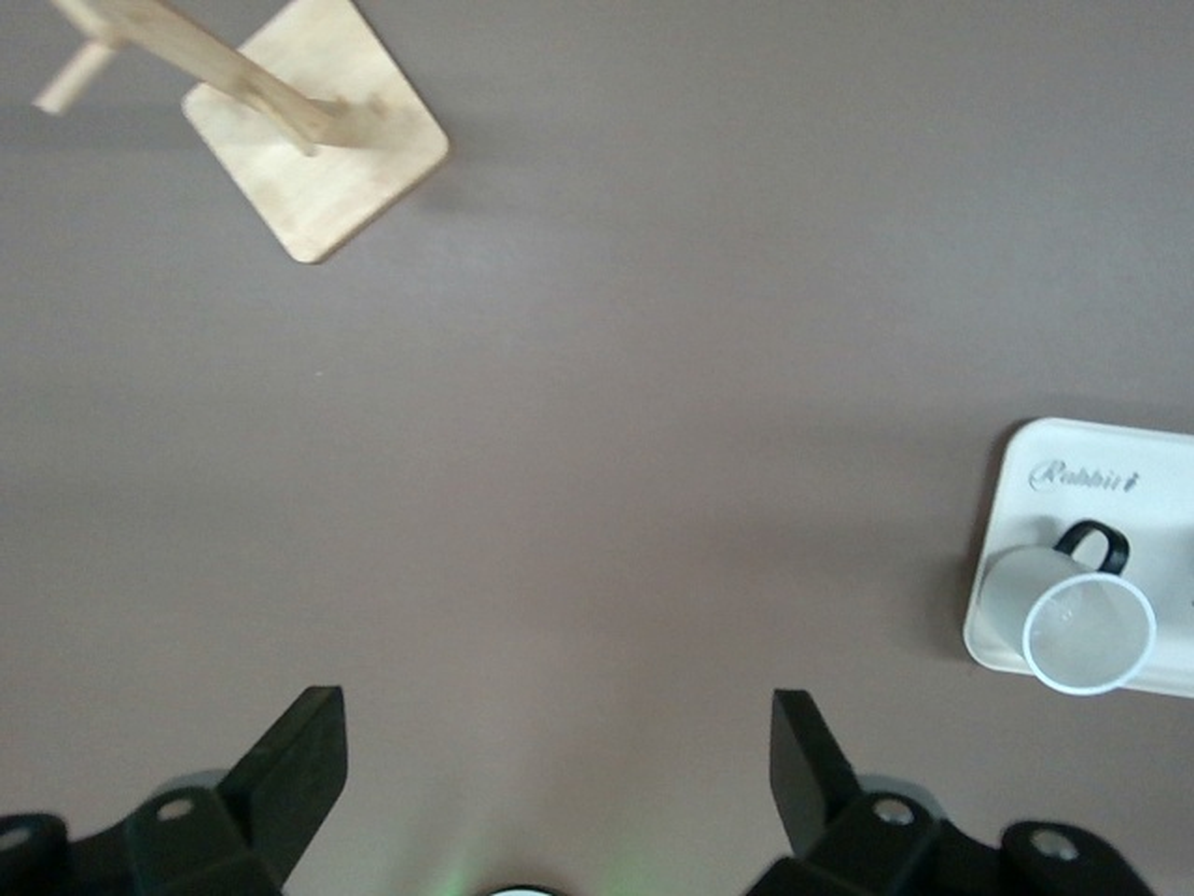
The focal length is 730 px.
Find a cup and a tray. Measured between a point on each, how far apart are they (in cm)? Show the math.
Cup: pixel (1079, 624), depth ≈ 60.4 cm
Tray: pixel (1068, 471), depth ≈ 60.0 cm
Gap in the image plane ≈ 13.0 cm
Depth gap = 60.4 − 60.0 = 0.4 cm
Total distance = √(gap in the image plane² + depth gap²) = √(13.0² + 0.4²) = 13.0 cm
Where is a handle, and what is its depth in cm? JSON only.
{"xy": [1112, 564], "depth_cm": 55.6}
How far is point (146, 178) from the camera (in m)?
0.60
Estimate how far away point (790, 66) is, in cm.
55.8
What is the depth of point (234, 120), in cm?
57.9
